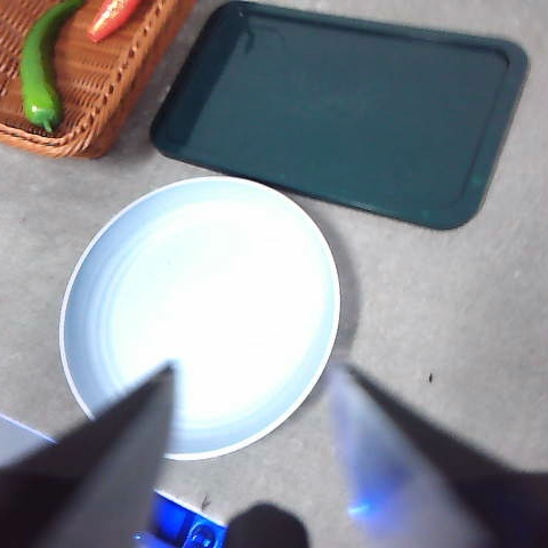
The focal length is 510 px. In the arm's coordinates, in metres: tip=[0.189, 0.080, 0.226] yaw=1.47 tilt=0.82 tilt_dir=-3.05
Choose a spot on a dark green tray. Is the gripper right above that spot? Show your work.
Dark green tray: pixel (339, 109)
Going straight down, the gripper lands at: (327, 464)
Gap right in the picture ≈ 0.024 m
Gap up in the picture ≈ 0.259 m
Picture right, in the arm's axes = (cos(yaw), sin(yaw)) = (cos(1.47), sin(1.47)) = (0.101, 0.995)
Picture up, in the arm's axes = (-sin(yaw), cos(yaw)) = (-0.995, 0.101)
Move = gap right · picture right + gap up · picture up = 0.024 · (0.101, 0.995) + 0.259 · (-0.995, 0.101) = (-0.255, 0.050) m
Goal = tip + move = (0.189, 0.080) + (-0.255, 0.050) = (-0.066, 0.130) m
Distance to move = √((-0.255)² + 0.050²) = 0.260 m
Lined up (within 0.02 m)? 0.260 ≥ 0.02, so no
